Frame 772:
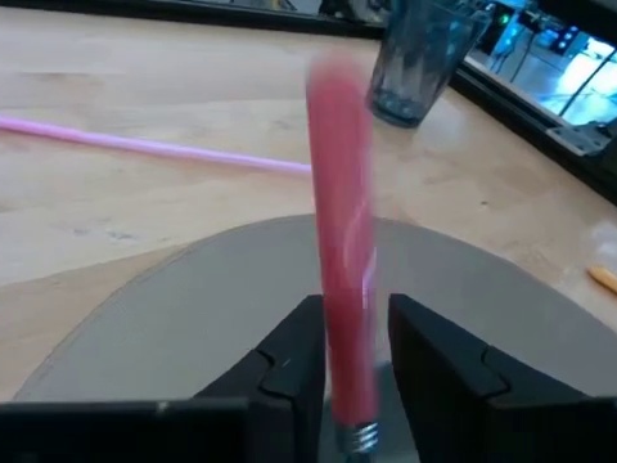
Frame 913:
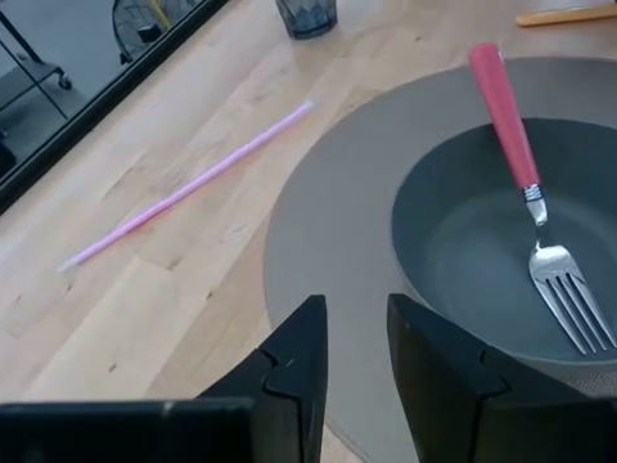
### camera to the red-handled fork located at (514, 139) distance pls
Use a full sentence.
The camera is separated from the red-handled fork located at (514, 139) by 9.8 in.

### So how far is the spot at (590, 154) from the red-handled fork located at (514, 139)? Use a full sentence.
Between the spot at (590, 154) and the red-handled fork located at (514, 139), the distance is 1.8 in.

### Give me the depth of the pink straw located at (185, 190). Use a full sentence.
In camera coordinates, the pink straw located at (185, 190) has a depth of 15.5 in.

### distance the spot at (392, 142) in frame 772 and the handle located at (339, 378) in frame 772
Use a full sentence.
The distance separating the spot at (392, 142) in frame 772 and the handle located at (339, 378) in frame 772 is roughly 12.6 in.

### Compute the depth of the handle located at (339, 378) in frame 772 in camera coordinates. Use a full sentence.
The distance from the camera to the handle located at (339, 378) in frame 772 is 4.0 in.

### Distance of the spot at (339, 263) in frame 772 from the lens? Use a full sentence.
The camera sees the spot at (339, 263) in frame 772 at a depth of 4.0 in.

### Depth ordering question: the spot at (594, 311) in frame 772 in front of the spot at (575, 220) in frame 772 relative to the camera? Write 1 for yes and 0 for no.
1

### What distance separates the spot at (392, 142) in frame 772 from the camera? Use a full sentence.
The spot at (392, 142) in frame 772 has a depth from the camera of 15.4 in.

